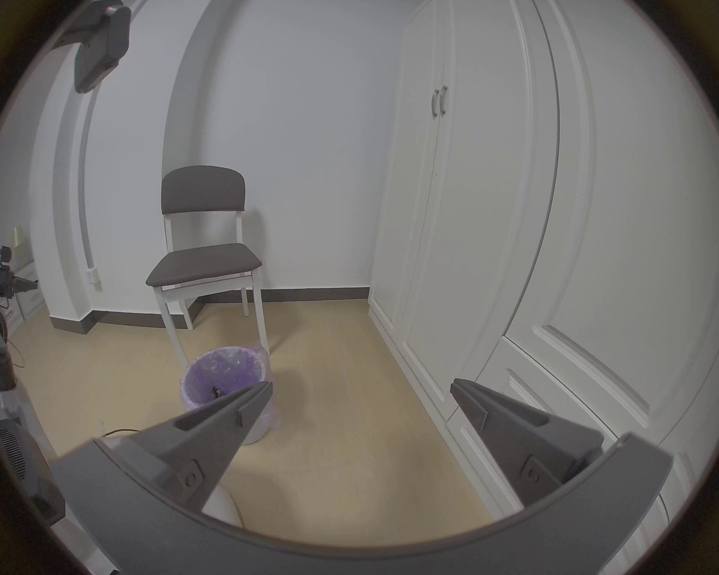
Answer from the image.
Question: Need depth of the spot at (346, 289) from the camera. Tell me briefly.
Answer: About 1.330 metres.

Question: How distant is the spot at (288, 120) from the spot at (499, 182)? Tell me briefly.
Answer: Close to 1.051 metres.

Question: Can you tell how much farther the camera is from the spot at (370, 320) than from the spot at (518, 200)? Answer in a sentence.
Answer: The spot at (370, 320) is 0.856 metres farther back.

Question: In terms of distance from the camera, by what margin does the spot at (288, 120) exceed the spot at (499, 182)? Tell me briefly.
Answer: by 0.451 metres

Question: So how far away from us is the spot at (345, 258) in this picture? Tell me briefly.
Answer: Estimated at 1.233 metres.

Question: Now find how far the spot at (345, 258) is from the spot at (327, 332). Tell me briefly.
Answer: ~0.490 metres

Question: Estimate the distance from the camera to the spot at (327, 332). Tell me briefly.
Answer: 1.006 metres from the camera.

